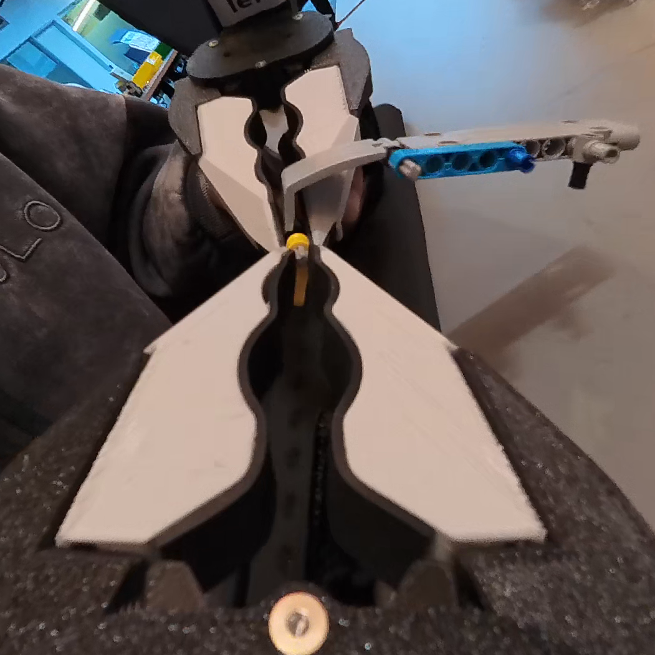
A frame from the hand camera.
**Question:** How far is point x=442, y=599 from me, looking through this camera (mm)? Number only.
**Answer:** 59

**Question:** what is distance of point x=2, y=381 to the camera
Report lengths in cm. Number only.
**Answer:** 23.8

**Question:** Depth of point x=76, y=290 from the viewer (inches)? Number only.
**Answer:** 11.7

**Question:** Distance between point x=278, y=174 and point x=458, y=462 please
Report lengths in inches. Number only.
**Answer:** 7.8

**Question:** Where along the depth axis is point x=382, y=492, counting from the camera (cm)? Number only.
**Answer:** 7.1

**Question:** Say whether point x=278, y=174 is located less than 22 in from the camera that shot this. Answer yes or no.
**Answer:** yes

